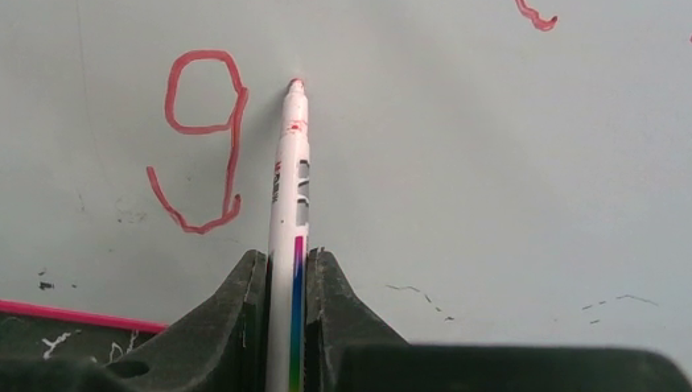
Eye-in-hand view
camera depth of point (x=625, y=334): 29.8cm.
point (x=456, y=45) ↔ point (x=398, y=81) distance: 2.2cm.
point (x=421, y=210) depth: 23.3cm.
further back: point (x=456, y=45) or point (x=605, y=206): Point (x=605, y=206).
